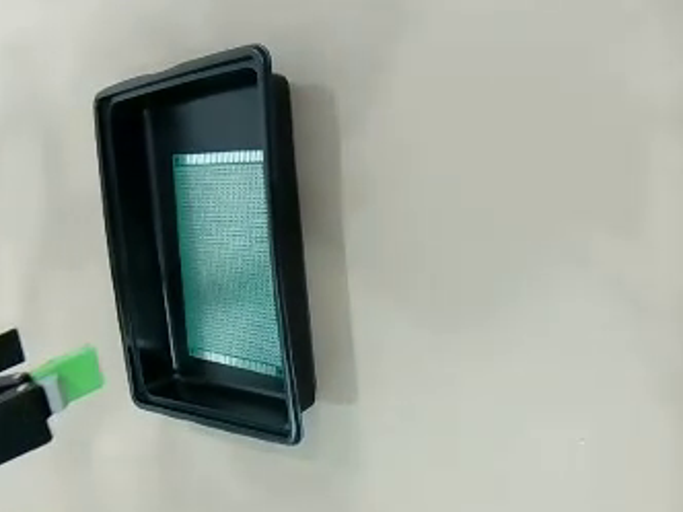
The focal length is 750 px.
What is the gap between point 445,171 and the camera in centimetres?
30.8

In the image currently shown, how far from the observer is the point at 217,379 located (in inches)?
16.61

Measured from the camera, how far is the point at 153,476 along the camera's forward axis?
1.600 feet

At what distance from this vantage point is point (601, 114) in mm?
262

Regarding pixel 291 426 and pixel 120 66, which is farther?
pixel 120 66

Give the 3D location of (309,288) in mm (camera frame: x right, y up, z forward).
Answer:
(-16, -16, 366)

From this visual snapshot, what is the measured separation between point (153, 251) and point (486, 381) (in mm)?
220

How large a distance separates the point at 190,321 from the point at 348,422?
0.407 feet

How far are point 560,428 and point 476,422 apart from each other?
0.041 meters

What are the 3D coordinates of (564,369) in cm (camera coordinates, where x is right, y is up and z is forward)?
(9.0, -4.4, 28.5)

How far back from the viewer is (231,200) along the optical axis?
39.1 cm

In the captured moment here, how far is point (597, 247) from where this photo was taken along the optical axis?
27.0cm

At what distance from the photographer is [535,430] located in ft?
0.973

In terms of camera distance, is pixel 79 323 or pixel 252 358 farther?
pixel 79 323

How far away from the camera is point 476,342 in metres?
0.310

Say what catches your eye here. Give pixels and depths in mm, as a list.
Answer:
- tray (126, 239): 417 mm

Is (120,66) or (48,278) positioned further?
(48,278)

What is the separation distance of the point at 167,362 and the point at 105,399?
0.106 metres
